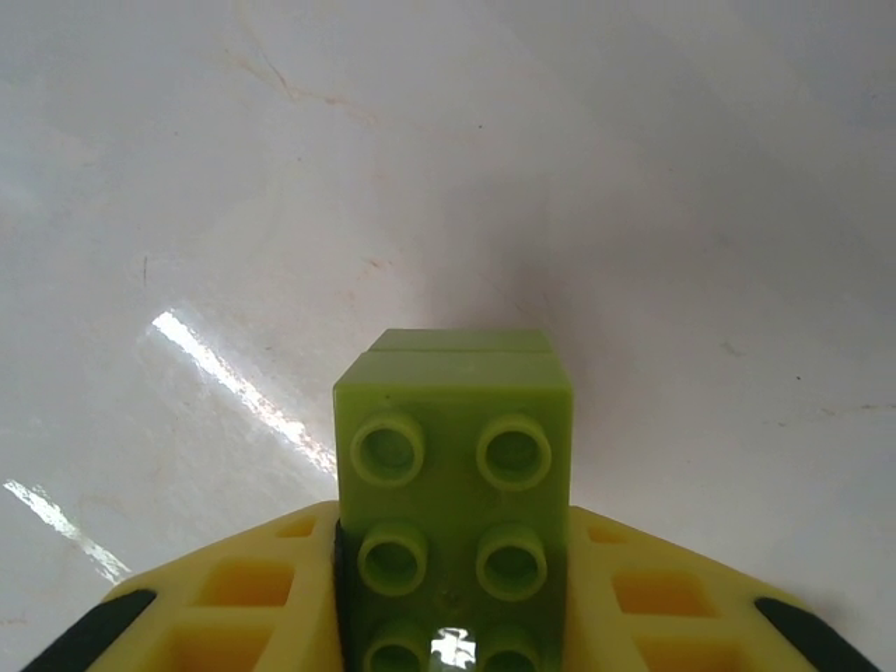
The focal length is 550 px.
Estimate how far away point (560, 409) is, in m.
0.073
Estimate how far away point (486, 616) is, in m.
0.078
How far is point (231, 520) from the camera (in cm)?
16.6
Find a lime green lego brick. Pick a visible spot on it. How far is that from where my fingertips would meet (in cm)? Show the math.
Where the fingertips would meet: at (453, 532), depth ≈ 9.4 cm
Lime green lego brick: at (396, 339), depth ≈ 11.0 cm
Ahead = object depth - fingertip depth = 11.0 - 9.4 = 1.6 cm
Right of the fingertips ≈ -1.1 cm
Down from the fingertips ≈ -3.3 cm
Distance = √(ahead² + right² + down²) = √(1.6² + (-1.1)² + (-3.3)²) = 3.8 cm
